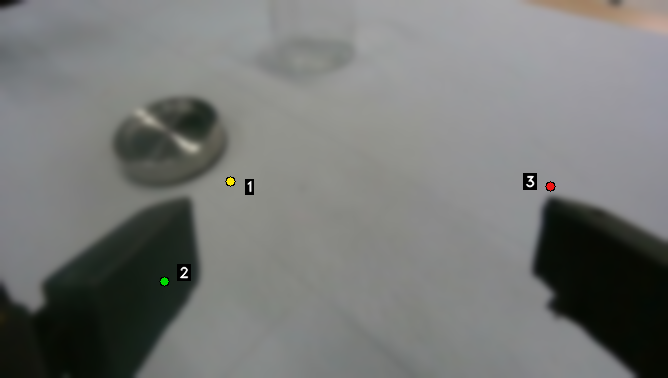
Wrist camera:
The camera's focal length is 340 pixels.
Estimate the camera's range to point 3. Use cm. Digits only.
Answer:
21.2
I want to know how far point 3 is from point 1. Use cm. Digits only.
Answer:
20.4
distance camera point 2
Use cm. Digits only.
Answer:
7.1
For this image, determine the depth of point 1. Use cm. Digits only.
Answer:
22.7
